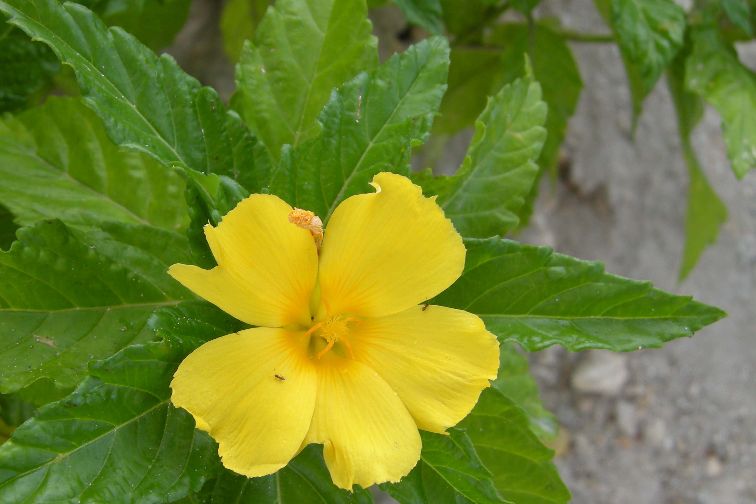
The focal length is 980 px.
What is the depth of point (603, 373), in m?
0.425
